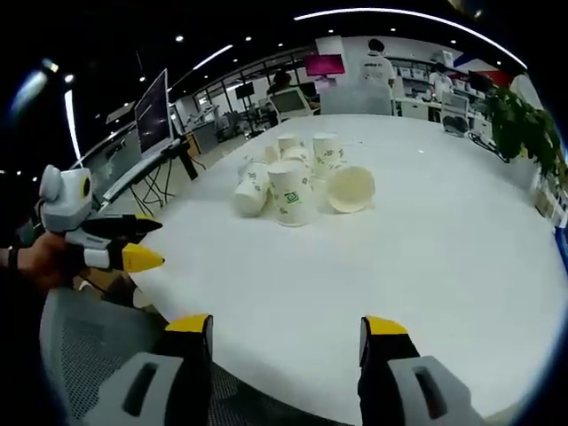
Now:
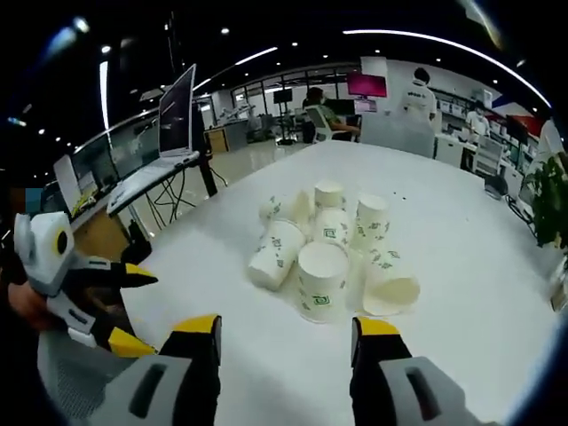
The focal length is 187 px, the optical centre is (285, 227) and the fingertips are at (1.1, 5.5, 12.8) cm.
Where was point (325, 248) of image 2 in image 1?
[286, 161]
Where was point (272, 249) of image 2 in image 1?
[249, 180]
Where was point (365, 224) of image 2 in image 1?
[321, 154]
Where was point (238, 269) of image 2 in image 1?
[225, 211]
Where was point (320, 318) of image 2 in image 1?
[296, 220]
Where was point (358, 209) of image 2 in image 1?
[314, 145]
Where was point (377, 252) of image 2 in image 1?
[332, 164]
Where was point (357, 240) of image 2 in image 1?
[318, 171]
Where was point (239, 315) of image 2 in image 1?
[229, 241]
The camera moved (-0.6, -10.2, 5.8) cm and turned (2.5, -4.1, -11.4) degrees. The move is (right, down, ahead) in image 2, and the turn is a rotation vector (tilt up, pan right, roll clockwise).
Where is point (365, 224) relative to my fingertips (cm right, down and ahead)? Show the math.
Match in image 1: (321, 154)
Lens distortion: too large to triangulate
Depth by eye ≈ 26.8 cm
Right of the camera ≈ 12.2 cm
Down from the camera ≈ -0.3 cm
Offset = (right, down, depth) - fingertips = (12.2, -0.3, 26.8) - (1.1, 5.5, 12.8) = (11.1, -5.8, 14.0) cm
Is that point where the fingertips would close? no
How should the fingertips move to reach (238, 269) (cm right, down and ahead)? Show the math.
Match in image 1: (225, 211)
Lens distortion: small
Without the rotation = (225, 211) rotated by (-2.5, 4.1, 11.4) degrees = (243, 209)
Shift in y = 209 - 269 = -60 px
Pixels from centre = 209 - 227 = -18 px
Depth = (focal length · move down - pixels from centre · move ahead) / shift = (187 · (-10.2) - (-18) · 5.8) / (-60) = (-1907.4 - (-104.4)) / (-60) = -1803 / (-60) = 30.1 cm
Right of the camera ≈ -8.0 cm
Down from the camera ≈ 7.1 cm
Offset = (right, down, depth) - fingertips = (-8.0, 7.1, 30.1) - (1.1, 5.5, 12.8) = (-9.1, 1.6, 17.3) cm
Is that point where the fingertips would close? no
